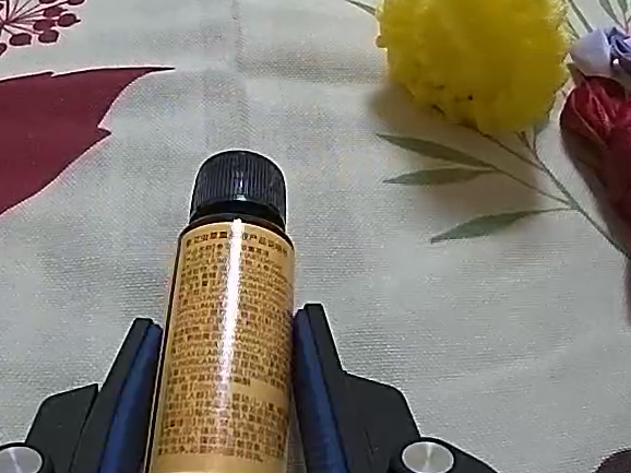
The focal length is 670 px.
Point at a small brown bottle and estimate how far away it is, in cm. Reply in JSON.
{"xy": [218, 428], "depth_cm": 9.5}
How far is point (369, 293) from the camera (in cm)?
14.1
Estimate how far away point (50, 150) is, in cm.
16.7
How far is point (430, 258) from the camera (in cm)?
14.7
